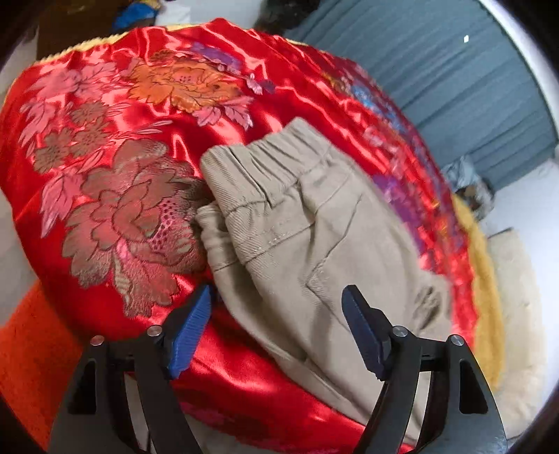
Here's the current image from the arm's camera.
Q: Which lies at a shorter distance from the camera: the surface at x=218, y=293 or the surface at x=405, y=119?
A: the surface at x=218, y=293
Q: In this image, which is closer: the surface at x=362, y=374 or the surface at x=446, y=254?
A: the surface at x=362, y=374
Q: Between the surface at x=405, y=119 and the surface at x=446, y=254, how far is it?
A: approx. 45.0 in
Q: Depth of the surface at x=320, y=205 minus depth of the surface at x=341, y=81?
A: approx. -13.1 in
